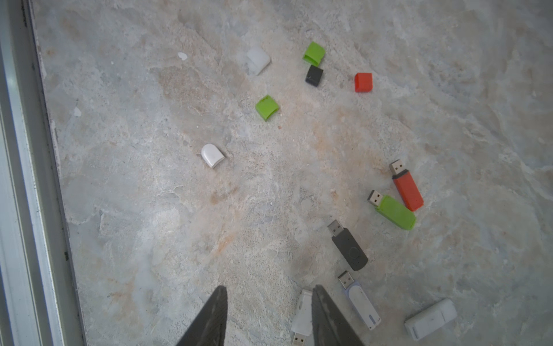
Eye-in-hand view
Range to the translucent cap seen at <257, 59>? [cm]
20.8 cm
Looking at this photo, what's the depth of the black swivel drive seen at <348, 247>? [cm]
20.3 cm
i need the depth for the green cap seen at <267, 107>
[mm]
201 mm
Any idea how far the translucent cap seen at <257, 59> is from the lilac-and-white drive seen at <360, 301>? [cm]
26.0 cm
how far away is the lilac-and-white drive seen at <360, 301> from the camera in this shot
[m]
0.201 m
